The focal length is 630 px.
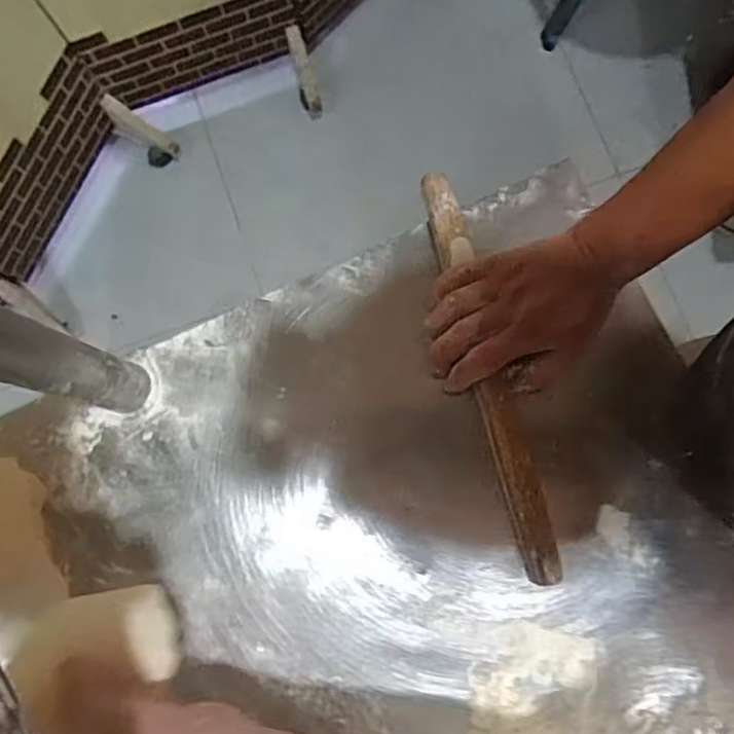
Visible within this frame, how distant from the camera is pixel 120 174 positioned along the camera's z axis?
3.996ft

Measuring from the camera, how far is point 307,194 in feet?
4.570

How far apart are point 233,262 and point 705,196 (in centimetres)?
110.2

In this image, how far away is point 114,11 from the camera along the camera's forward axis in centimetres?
95.7

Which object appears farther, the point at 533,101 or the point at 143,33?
the point at 533,101

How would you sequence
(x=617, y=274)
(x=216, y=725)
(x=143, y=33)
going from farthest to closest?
(x=143, y=33) → (x=617, y=274) → (x=216, y=725)

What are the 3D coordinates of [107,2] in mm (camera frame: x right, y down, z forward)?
(-385, -541, 936)

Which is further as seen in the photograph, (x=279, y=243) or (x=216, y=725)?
(x=279, y=243)

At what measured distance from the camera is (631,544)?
17.81 inches

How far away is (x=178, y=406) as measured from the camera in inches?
18.91

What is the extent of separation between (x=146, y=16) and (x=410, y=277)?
78.9 centimetres

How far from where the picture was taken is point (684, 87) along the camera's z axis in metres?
1.302

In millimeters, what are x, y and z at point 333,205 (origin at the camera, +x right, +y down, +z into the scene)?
(-76, -366, 1427)

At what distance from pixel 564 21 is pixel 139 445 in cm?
124.1

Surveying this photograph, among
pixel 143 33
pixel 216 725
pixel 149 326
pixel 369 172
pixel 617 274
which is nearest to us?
pixel 216 725

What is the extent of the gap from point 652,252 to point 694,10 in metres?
1.099

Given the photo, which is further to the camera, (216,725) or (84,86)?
(84,86)

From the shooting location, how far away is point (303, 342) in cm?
49.0

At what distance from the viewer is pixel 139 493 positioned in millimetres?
470

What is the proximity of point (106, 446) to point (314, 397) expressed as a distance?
0.527 feet

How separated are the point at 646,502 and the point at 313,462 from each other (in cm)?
24.8

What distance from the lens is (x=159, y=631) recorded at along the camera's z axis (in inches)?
15.54

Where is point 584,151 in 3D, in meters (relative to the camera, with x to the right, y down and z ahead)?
(0.487, -0.483, 1.414)
